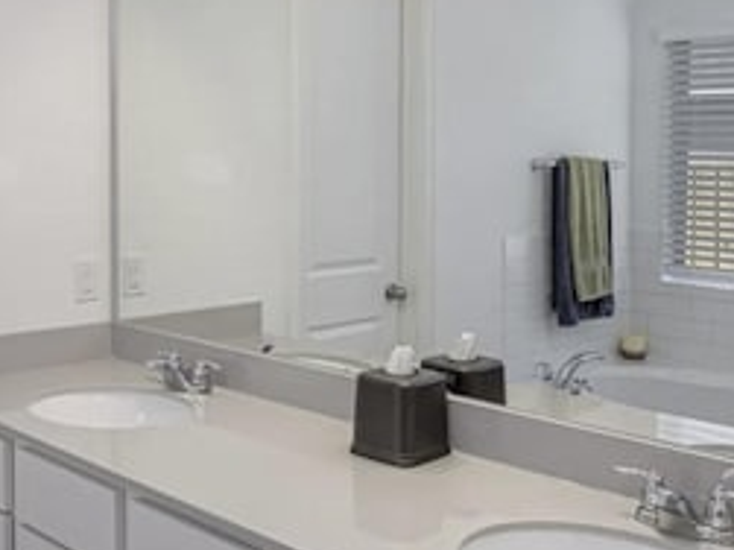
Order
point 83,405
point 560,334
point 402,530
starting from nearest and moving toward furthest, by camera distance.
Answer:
point 402,530 → point 560,334 → point 83,405

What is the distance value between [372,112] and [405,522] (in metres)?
0.88

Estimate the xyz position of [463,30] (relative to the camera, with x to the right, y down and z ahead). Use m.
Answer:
(0.18, -0.46, 1.89)

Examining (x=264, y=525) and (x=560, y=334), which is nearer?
(x=264, y=525)

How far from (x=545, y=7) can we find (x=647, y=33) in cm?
20

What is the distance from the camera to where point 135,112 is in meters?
2.52

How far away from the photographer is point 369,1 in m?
2.03

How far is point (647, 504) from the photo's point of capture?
4.98ft

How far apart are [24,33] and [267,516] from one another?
4.77ft

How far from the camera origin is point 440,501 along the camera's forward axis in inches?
62.9

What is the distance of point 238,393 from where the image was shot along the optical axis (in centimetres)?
232

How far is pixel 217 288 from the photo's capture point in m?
2.41

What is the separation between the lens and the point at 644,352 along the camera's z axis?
172cm

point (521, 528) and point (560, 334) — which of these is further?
point (560, 334)

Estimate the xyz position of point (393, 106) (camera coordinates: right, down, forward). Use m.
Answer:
(0.05, -0.34, 2.01)

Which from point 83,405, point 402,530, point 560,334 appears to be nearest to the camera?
point 402,530

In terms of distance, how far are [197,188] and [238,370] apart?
458 mm

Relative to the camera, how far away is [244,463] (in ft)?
5.85

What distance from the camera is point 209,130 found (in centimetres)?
240

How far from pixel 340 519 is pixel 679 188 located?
752 mm

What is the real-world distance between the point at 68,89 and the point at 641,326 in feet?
5.01

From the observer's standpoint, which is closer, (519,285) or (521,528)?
(521,528)

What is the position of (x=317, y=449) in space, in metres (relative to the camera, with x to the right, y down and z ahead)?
(-0.10, 0.32, 1.88)
